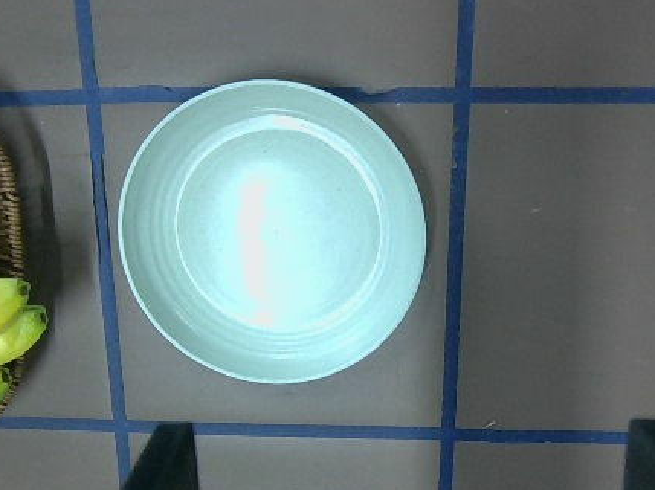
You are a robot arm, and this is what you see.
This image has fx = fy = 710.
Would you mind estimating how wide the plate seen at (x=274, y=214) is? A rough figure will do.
197 mm
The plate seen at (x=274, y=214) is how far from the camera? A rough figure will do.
469 mm
